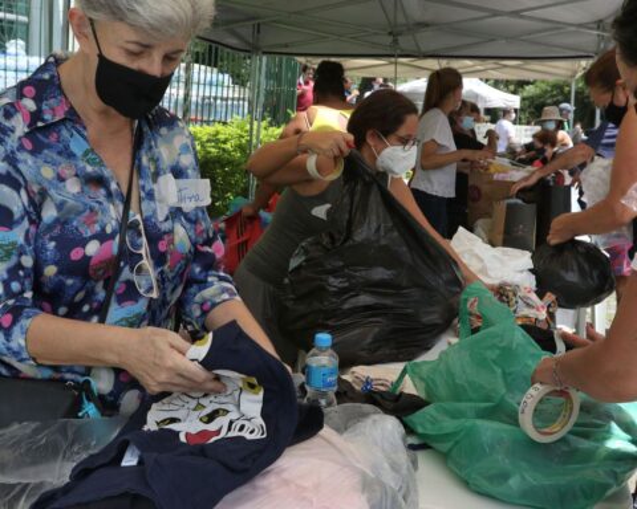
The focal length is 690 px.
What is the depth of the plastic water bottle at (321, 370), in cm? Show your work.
Edges: (322, 332), (322, 407)
Physical span ≈ 16.8 cm
Span in the image = 407 - 332 = 75 px
Depth = focal length * physical span / span in the image = 690 * 16.8 / 75 = 154.6 cm
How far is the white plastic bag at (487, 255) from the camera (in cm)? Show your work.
Edges: (452, 248), (534, 277)
Physical span ≈ 35.8 cm
Span in the image = sqrt((534 - 452)^2 + (277 - 248)^2) = 87 px
Depth = focal length * physical span / span in the image = 690 * 35.8 / 87 = 283.9 cm
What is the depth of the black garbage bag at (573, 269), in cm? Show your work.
Edges: (533, 273), (614, 273)
Physical span ≈ 31.9 cm
Span in the image = 614 - 533 = 81 px
Depth = focal length * physical span / span in the image = 690 * 31.9 / 81 = 271.7 cm
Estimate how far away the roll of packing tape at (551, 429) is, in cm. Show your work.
Edges: (517, 413), (579, 413)
Physical span ≈ 12.6 cm
Span in the image = 579 - 517 = 62 px
Depth = focal length * physical span / span in the image = 690 * 12.6 / 62 = 140.2 cm
